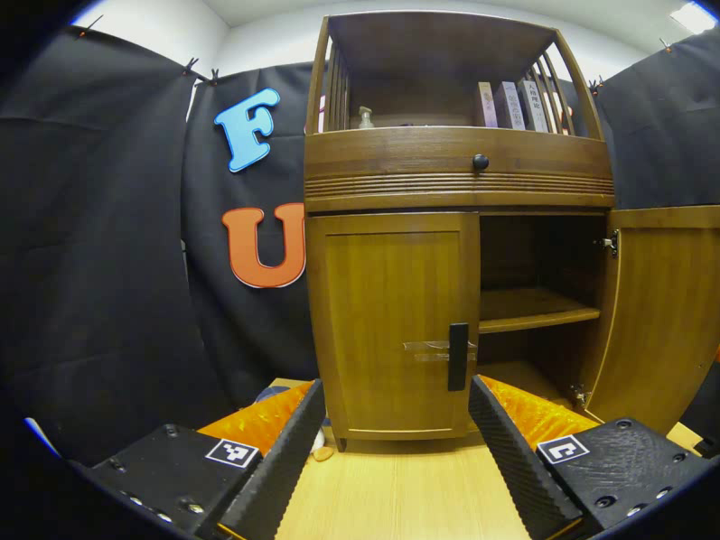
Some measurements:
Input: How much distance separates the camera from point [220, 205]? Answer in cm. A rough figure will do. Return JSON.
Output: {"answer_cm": 87}
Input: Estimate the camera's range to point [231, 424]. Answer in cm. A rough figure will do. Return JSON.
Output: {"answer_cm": 10}
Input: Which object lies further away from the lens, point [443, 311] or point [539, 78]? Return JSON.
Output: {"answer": "point [539, 78]"}
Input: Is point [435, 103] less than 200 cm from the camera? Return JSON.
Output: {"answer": true}
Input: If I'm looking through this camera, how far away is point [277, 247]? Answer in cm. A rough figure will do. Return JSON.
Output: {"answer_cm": 88}
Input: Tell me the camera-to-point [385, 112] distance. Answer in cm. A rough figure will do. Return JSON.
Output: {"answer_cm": 72}
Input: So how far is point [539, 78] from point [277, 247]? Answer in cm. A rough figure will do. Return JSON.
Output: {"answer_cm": 97}
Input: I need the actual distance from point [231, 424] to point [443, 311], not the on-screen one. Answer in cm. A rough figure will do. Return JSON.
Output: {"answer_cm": 38}
